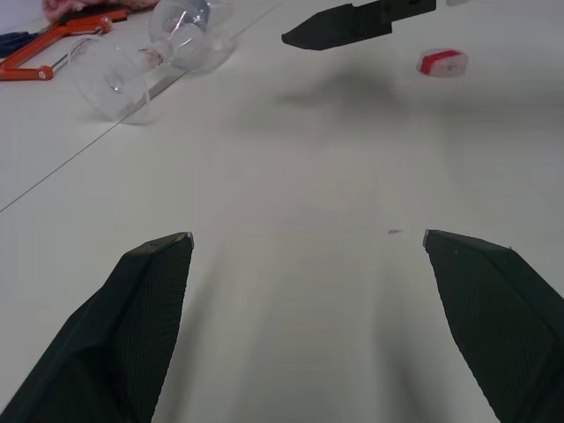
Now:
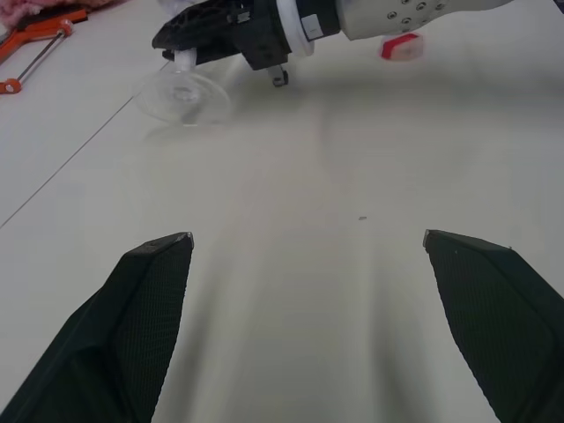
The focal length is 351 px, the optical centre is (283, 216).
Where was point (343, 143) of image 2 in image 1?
[377, 151]
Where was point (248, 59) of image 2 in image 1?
moved
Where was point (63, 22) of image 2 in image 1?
[102, 19]
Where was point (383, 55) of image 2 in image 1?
[422, 71]
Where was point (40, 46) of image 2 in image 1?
[77, 40]
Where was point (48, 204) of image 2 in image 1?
[63, 187]
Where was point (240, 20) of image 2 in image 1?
moved
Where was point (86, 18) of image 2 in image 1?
[125, 19]
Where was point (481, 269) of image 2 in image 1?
on the gripper
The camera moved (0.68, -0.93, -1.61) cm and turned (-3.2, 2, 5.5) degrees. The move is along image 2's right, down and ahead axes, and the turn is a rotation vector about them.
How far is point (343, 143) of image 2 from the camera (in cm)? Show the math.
Same point in image 1: (377, 151)
Lens distortion: small
Without the rotation = (377, 151) rotated by (3.2, -2, -5.5) degrees = (357, 123)
Disparity in y = 123 - 143 = -20 px
Pixels from centre = 123 - 216 = -93 px
Depth = (focal length * move down - pixels from centre * move ahead) / disparity = (351 * (-0.93) - (-93) * (-1.61)) / (-20) = (-326.43 - 149.73) / (-20) = -476.16 / (-20) = 23.8 cm
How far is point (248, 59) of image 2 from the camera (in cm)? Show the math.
Same point in image 1: it moved, so can't triangulate
Depth by eye ~ 25.4 cm
